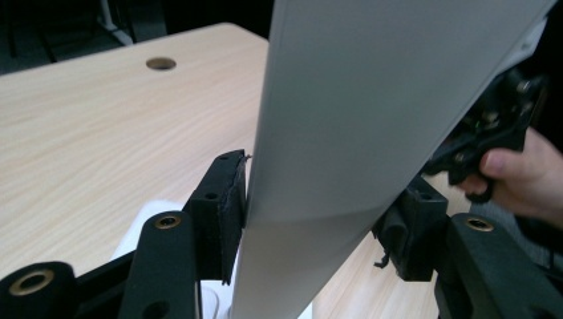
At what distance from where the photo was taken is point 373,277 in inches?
11.08

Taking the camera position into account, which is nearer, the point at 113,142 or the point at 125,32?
the point at 113,142

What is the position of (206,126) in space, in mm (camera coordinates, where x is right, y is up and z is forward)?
(-103, 45, 396)

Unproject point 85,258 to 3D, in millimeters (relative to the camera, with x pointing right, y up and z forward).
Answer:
(-168, -85, 245)

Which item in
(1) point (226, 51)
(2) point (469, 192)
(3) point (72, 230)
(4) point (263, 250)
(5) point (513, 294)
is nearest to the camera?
(5) point (513, 294)

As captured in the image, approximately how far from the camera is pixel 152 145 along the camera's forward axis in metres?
0.353

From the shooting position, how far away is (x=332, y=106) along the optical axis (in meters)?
0.065

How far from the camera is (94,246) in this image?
0.254 m

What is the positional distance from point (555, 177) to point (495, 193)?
0.048m

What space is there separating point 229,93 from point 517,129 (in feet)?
1.212

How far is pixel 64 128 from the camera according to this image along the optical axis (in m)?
0.348

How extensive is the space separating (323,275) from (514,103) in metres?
0.226

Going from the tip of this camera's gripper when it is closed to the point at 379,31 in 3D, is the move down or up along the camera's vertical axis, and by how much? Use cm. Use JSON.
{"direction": "up", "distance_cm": 3.2}

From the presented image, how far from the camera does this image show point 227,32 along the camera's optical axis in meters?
0.635

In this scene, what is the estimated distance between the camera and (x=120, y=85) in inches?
16.85

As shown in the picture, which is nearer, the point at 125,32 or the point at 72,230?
the point at 72,230

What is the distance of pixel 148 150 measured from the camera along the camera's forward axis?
1.133 ft

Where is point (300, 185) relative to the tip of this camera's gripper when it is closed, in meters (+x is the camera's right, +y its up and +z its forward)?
(-0.004, 0.000, -0.032)

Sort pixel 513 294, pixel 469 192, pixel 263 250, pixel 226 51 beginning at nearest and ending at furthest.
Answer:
pixel 513 294 → pixel 263 250 → pixel 469 192 → pixel 226 51

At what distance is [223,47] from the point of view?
579 millimetres

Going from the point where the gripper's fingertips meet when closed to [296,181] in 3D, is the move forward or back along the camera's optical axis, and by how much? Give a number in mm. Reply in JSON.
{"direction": "back", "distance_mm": 33}

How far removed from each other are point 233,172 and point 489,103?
246 millimetres

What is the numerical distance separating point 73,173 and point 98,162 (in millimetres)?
26

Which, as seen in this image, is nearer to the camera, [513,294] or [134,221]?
[513,294]

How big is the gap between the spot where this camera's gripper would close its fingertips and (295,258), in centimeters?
3.1

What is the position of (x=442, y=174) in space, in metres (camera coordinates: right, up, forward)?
(0.233, -0.022, 0.415)
